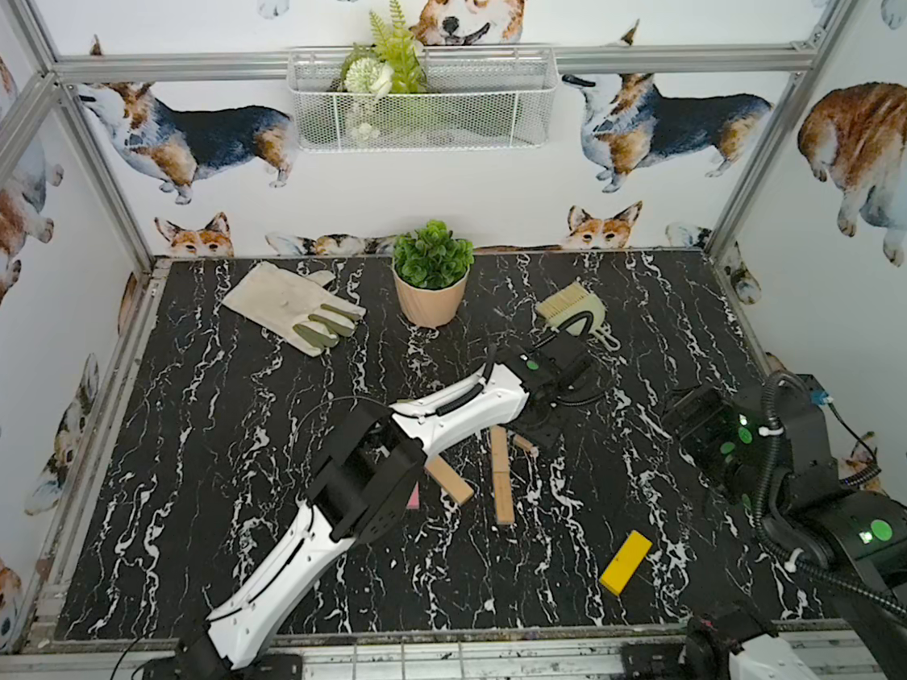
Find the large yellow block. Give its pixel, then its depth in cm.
(637, 545), 86.0 cm
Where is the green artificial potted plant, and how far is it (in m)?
(433, 256), 1.028 m
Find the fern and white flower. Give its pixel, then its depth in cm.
(389, 63), 83.4 cm
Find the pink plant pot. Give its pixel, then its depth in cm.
(433, 309), 106.3 cm
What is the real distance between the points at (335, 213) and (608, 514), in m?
0.739
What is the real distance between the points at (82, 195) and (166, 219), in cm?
16.0
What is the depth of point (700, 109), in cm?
104.5
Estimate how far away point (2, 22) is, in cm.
85.3
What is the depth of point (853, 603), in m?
0.463
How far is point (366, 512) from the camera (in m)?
0.596
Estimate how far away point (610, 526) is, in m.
0.886
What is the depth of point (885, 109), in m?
0.851
